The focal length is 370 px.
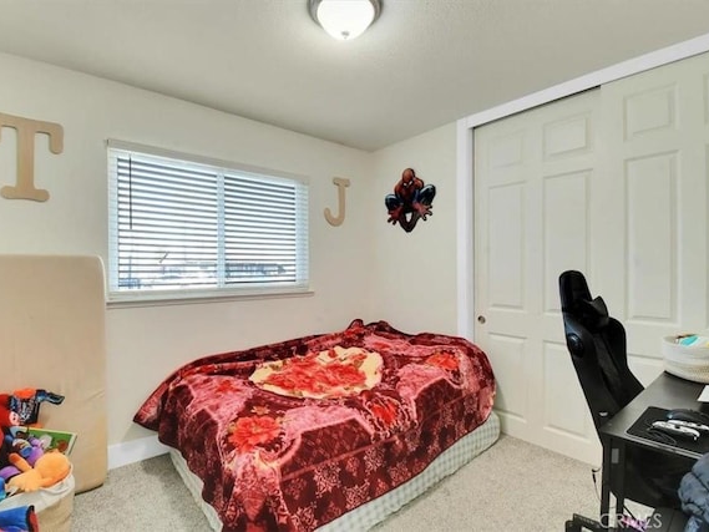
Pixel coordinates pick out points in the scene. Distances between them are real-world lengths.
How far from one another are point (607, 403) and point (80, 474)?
2579 millimetres

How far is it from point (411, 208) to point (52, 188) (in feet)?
8.68

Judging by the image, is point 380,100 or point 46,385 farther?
point 380,100

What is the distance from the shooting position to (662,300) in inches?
83.9

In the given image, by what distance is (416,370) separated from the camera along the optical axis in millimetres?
2325

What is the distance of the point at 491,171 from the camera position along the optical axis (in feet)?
9.55

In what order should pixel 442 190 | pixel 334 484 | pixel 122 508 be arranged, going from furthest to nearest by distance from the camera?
pixel 442 190 > pixel 122 508 > pixel 334 484

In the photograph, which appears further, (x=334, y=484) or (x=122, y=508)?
(x=122, y=508)

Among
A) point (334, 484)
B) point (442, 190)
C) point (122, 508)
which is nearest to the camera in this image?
point (334, 484)

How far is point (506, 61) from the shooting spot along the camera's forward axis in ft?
7.16

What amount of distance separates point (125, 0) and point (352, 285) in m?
2.63

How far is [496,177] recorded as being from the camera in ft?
9.45

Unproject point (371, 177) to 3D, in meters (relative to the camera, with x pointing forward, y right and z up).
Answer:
(3.83, 0.17, 0.91)

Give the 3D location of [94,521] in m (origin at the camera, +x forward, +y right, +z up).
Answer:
(1.79, -1.28, -1.26)

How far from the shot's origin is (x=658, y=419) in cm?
113

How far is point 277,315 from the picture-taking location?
3060 millimetres

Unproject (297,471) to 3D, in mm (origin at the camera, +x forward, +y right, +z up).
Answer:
(1496, -235, -835)

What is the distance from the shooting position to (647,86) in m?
2.16

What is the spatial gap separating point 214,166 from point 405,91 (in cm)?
146

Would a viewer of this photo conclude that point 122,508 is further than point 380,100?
No

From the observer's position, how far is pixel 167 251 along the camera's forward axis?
8.25ft

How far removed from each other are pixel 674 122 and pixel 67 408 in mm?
3701

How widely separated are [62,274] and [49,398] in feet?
2.16
